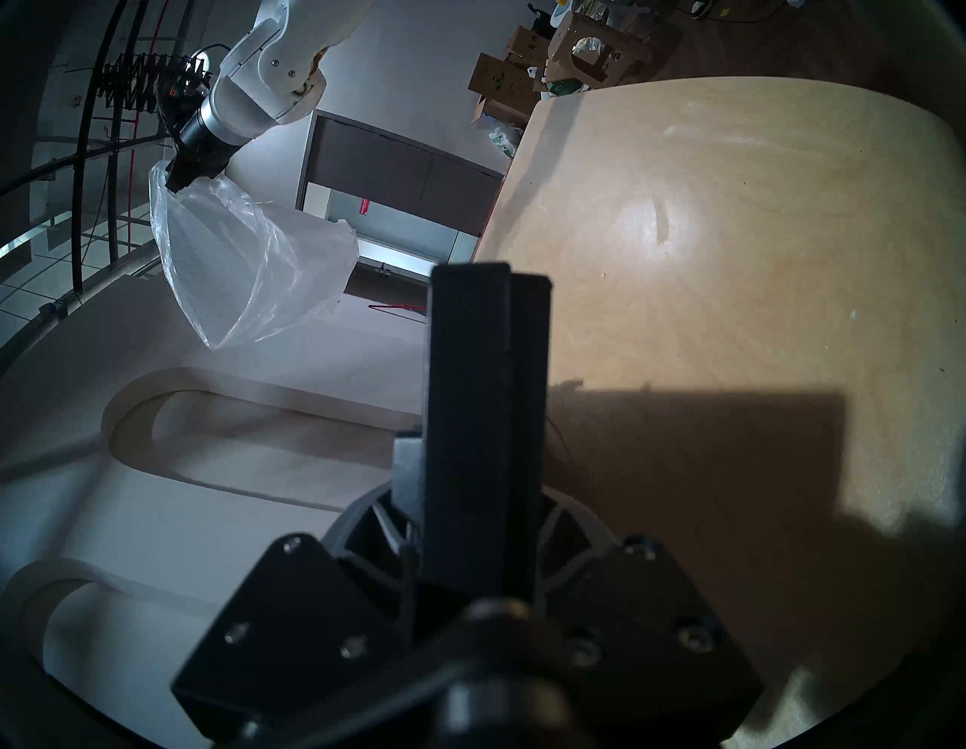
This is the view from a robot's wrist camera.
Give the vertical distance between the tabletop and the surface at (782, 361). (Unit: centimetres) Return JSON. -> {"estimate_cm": 0.0}
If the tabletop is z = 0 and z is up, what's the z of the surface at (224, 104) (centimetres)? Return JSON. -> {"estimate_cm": 38.9}
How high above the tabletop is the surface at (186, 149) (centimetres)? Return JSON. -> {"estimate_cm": 43.8}
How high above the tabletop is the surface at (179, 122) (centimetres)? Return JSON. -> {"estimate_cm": 45.9}
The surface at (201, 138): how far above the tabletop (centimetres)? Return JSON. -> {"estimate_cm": 41.9}
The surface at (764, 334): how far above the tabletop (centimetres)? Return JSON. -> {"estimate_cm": 0.0}
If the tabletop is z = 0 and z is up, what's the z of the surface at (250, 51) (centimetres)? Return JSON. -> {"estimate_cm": 35.8}
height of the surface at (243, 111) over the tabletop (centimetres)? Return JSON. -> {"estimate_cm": 36.9}
